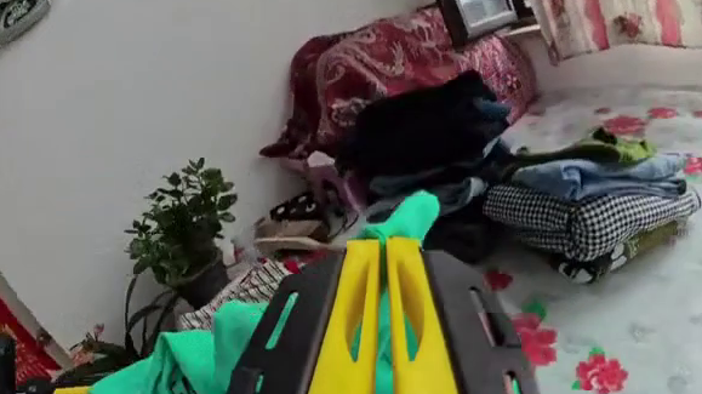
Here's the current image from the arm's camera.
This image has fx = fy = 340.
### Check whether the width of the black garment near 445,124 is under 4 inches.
Nope.

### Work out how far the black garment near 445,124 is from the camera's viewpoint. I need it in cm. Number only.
68.7

